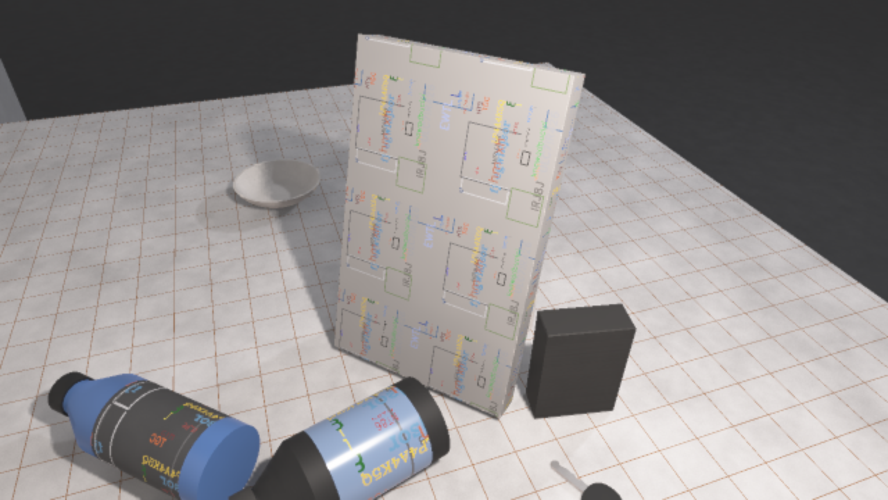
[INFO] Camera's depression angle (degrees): 36
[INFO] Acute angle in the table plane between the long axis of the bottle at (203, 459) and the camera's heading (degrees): 66
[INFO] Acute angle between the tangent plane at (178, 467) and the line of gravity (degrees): 42
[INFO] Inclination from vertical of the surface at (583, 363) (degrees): 0
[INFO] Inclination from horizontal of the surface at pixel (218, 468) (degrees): 90
